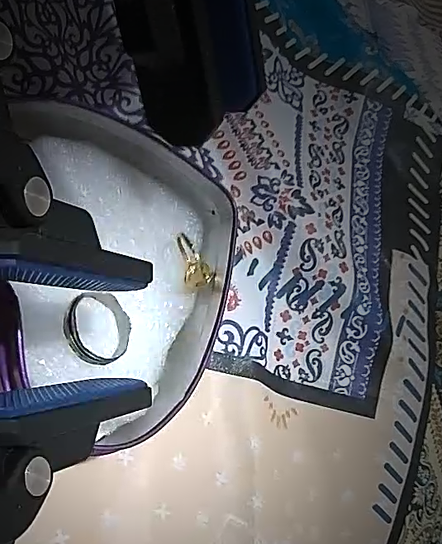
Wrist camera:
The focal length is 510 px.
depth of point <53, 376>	0.12 m
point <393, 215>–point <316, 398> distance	0.11 m
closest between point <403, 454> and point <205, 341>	point <205, 341>
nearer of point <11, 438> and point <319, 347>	point <11, 438>
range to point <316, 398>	0.21 m
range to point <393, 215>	0.25 m
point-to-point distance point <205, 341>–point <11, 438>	0.09 m
